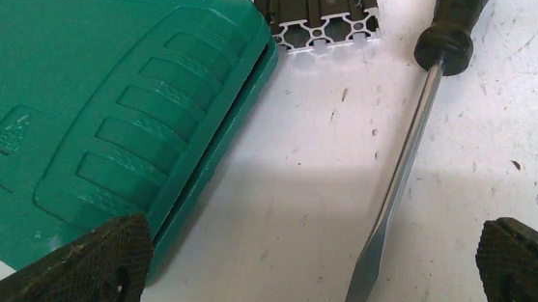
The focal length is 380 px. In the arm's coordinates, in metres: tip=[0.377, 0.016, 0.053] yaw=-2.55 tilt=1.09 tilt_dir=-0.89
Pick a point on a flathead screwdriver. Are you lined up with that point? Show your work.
Flathead screwdriver: at (425, 103)
Where the gripper would land if it went straight down: (339, 276)
Gap right in the picture: about 0.038 m
Gap up in the picture: about 0.061 m
Picture right, in the arm's axes = (cos(yaw), sin(yaw)) = (cos(-2.55), sin(-2.55)) = (-0.830, -0.558)
Picture up, in the arm's axes = (-sin(yaw), cos(yaw)) = (0.558, -0.830)
Move = gap right * picture right + gap up * picture up = 0.038 * (-0.830, -0.558) + 0.061 * (0.558, -0.830) = (0.002, -0.072) m
New position = tip + move = (0.377, 0.016) + (0.002, -0.072) = (0.379, -0.056) m
Distance to move = sqrt(0.002^2 + (-0.072)^2) = 0.072 m
Lined up (within 0.02 m)? 0.072 >= 0.02, so no
